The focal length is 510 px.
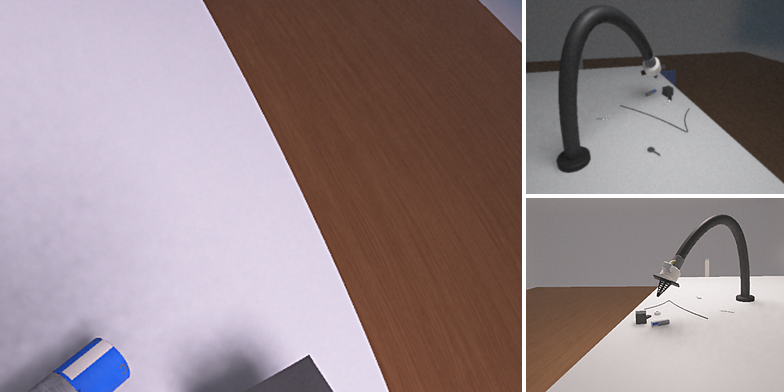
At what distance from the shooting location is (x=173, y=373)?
0.686ft

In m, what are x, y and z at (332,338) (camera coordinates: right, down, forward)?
(0.038, 0.073, 0.258)

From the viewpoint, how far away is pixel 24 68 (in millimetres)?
292

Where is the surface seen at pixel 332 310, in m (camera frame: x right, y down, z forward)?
(0.040, 0.061, 0.270)

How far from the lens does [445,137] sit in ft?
7.349

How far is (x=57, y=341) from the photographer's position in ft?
0.640

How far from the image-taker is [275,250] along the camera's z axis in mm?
280

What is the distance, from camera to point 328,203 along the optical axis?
5.183ft

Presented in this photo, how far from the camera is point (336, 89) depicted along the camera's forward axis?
208.5 centimetres

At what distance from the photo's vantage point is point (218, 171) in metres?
0.303

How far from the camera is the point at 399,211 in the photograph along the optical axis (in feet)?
5.628
